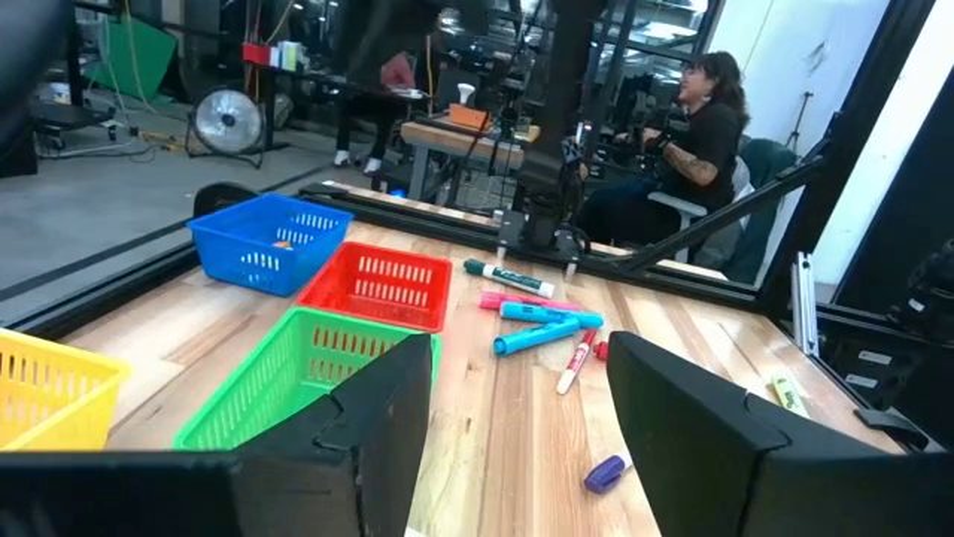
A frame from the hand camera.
Query: Estimate the straight-line distance from the gripper tips to the blue marker at pixel [522, 340]. I need it in mm.
Result: 369 millimetres
